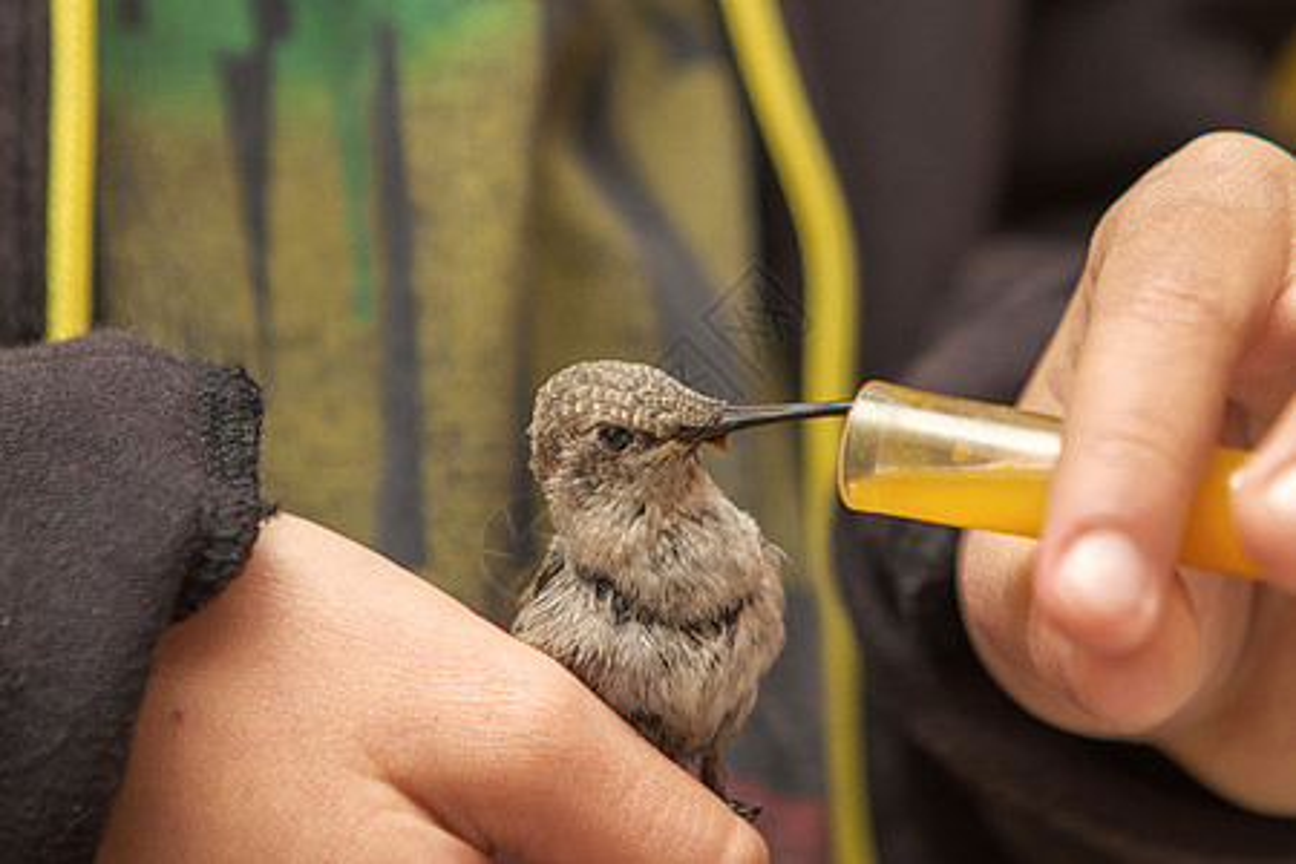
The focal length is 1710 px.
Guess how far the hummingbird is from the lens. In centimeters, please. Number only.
19.3
